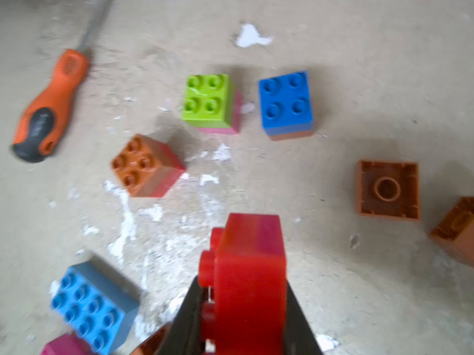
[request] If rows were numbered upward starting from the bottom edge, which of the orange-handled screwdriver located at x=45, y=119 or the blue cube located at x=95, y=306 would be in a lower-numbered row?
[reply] The blue cube.
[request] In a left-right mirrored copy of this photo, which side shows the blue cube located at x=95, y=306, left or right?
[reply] Right.
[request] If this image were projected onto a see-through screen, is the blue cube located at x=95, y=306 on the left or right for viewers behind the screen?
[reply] Right.
